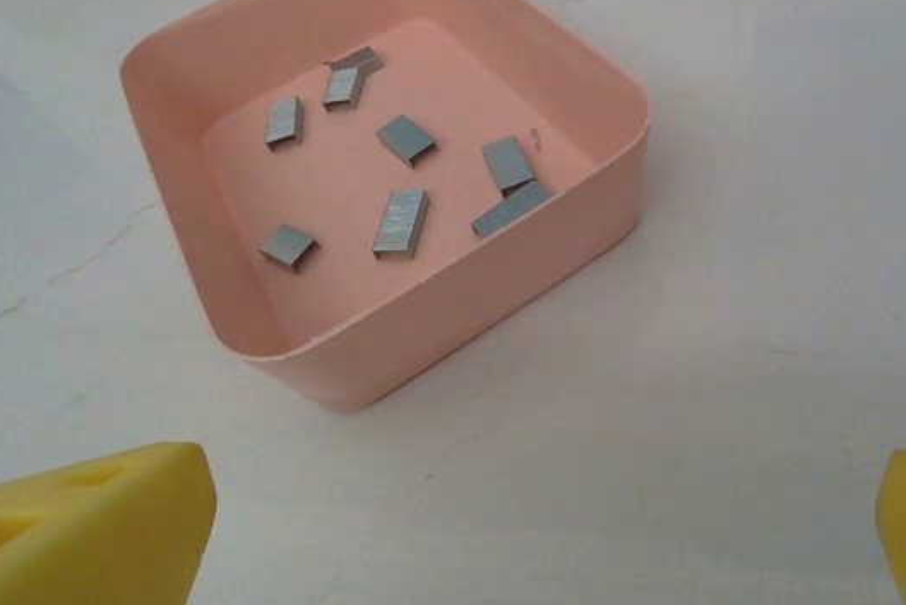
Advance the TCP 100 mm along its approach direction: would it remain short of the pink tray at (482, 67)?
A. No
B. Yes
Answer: B
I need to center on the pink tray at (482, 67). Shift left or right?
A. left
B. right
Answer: A
